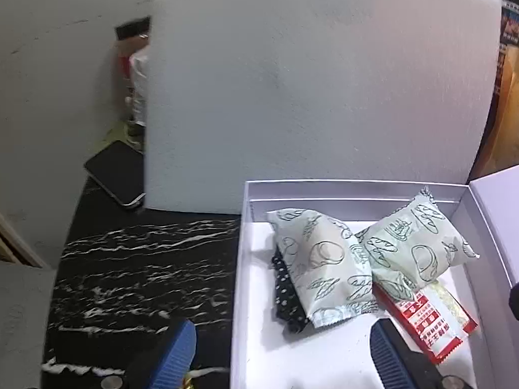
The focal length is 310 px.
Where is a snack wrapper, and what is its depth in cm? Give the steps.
Location: (324, 257)
Opposite edges: (307, 210), (348, 318)
Size in the image = √((348 − 307)² + (318 − 210)²) = 116 px
True size ≈ 8.5 cm
Distance = focal length × true size ÷ size in the image = 310 × 8.5 ÷ 116 = 22.7 cm
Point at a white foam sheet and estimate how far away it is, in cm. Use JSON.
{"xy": [343, 74], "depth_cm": 23.3}
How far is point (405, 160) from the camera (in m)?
0.265
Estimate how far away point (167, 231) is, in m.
0.311
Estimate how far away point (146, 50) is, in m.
0.292
